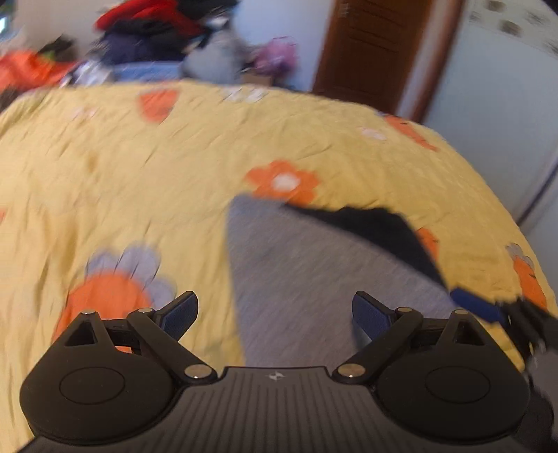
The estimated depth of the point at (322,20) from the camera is 1652 mm.
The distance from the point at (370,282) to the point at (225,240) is 144 mm.
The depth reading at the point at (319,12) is 1594 mm.
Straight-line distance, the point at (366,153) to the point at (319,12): 2073 mm.
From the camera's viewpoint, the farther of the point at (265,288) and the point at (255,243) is the point at (255,243).
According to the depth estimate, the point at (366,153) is 435 mm from the camera.
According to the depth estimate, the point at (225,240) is 258 mm from the camera.
